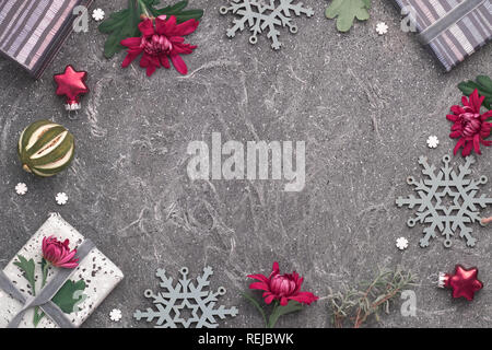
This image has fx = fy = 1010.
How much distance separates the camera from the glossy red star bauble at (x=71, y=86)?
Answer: Roughly 39.2 inches from the viewpoint.
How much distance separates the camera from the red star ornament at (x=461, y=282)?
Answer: Roughly 39.2 inches from the viewpoint.
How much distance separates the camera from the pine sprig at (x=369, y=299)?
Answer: Roughly 39.7 inches from the viewpoint.
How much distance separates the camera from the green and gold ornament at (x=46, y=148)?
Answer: Roughly 37.6 inches from the viewpoint.
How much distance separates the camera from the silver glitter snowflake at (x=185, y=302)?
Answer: Roughly 39.5 inches from the viewpoint.
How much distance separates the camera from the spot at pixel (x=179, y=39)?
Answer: Roughly 39.4 inches from the viewpoint.
